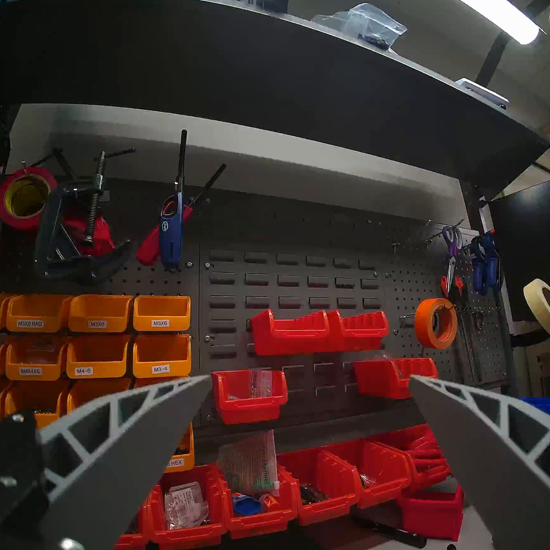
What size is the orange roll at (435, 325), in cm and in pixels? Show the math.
Actual size ≈ 11.5 cm
Endpoints: (435, 298), (435, 349)
Apparent size = 349 - 298 = 51 px
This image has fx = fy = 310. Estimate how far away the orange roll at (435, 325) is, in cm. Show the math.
Depth = focal length × actual size / apparent size = 310 × 11.5 / 51 = 69.9 cm
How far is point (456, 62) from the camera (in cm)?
122.8
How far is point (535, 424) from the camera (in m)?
0.067
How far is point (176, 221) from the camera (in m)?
0.509
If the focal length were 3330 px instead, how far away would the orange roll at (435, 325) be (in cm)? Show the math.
Depth = focal length × actual size / apparent size = 3330 × 11.5 / 51 = 750.9 cm
